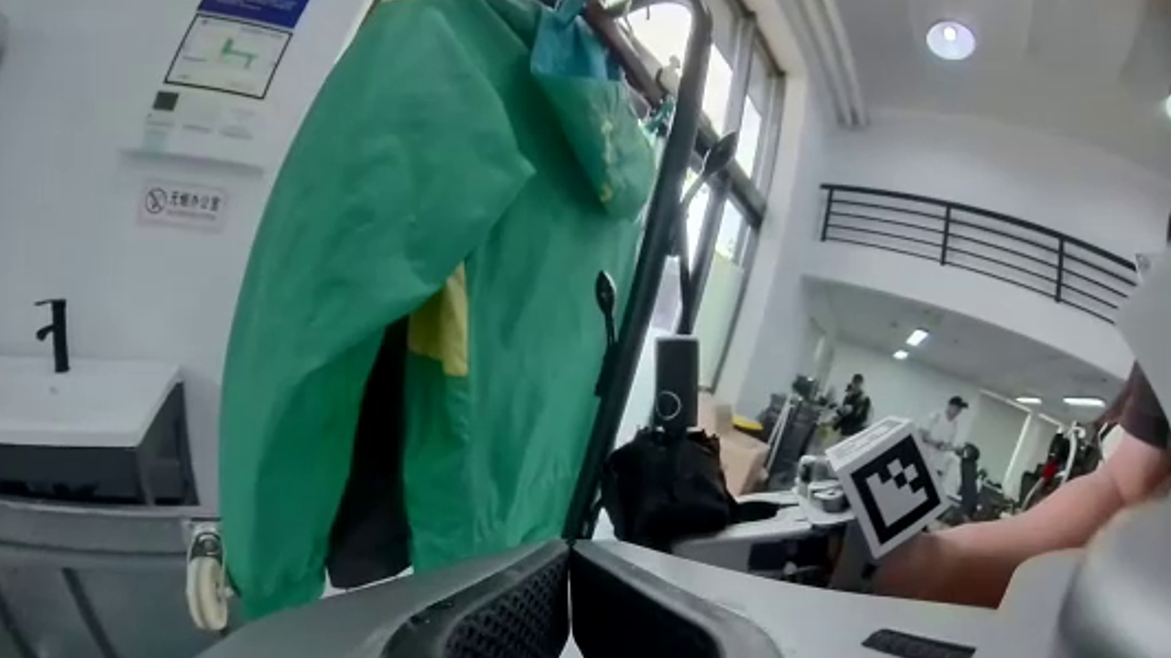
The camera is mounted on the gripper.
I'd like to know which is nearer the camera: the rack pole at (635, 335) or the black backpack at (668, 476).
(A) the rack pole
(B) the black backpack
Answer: (B)
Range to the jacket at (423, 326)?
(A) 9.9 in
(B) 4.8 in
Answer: (A)
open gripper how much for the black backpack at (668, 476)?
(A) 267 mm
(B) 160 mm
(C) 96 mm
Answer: (C)
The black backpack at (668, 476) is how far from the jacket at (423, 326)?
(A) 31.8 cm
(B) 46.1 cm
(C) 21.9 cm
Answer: (C)
